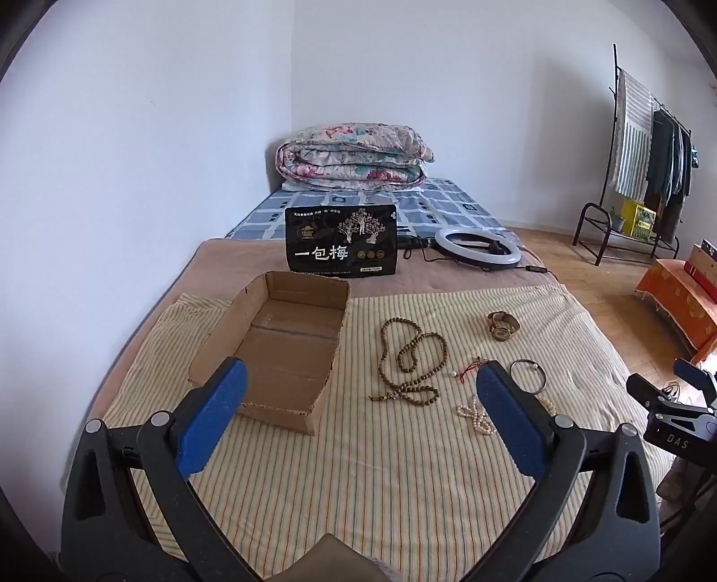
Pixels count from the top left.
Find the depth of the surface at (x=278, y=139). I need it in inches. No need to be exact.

50 inches.

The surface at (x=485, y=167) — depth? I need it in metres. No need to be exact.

1.64 metres.

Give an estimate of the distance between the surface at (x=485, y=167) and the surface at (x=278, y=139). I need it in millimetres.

1344 millimetres.

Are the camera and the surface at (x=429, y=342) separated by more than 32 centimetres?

Yes.

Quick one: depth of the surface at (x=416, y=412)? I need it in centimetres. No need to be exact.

32 centimetres.

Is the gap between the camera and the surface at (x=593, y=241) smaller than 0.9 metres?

No.

